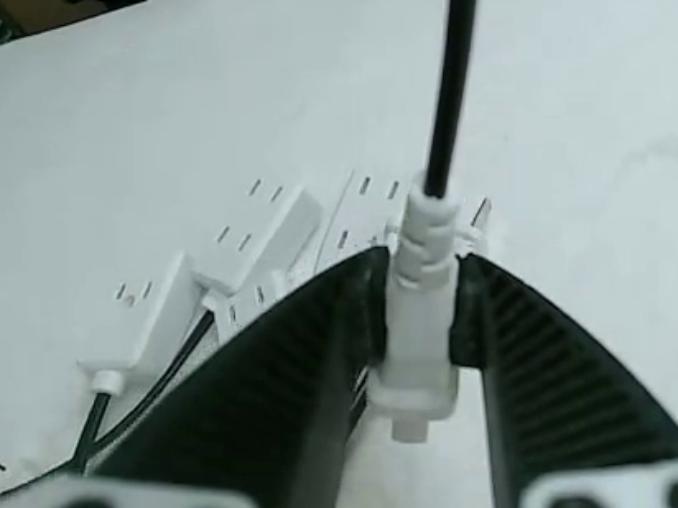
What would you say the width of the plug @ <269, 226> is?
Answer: 31 millimetres
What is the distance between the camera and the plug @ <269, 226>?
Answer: 284 millimetres
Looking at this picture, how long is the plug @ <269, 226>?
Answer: 49 millimetres
